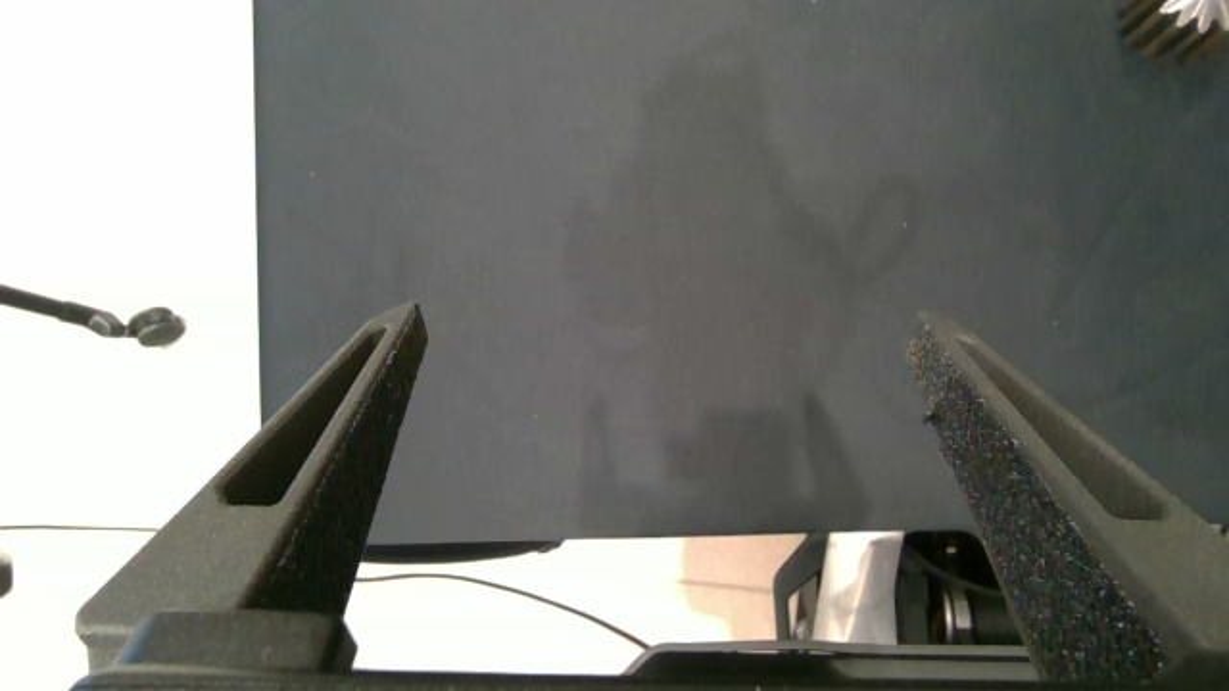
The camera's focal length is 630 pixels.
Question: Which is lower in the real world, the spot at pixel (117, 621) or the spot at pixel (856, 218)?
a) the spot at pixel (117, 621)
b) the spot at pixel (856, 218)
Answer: b)

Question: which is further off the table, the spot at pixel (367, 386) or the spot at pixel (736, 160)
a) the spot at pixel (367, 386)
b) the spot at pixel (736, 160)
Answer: a)

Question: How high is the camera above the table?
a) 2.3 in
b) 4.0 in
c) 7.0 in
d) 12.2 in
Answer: d)

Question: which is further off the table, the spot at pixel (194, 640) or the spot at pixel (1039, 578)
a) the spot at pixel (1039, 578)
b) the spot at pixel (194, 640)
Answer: b)

